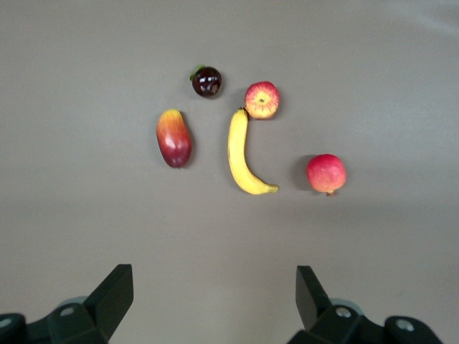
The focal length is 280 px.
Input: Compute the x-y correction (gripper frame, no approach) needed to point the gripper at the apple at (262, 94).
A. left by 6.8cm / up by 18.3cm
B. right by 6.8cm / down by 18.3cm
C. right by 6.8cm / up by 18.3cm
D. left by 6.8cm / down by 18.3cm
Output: C
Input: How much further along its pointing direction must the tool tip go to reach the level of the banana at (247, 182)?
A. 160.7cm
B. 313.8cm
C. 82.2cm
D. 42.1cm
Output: D
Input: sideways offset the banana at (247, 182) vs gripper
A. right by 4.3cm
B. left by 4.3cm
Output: A
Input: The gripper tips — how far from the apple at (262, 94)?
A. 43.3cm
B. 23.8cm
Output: A
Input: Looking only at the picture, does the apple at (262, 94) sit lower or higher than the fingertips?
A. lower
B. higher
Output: B
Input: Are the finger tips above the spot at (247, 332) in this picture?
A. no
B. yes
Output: B
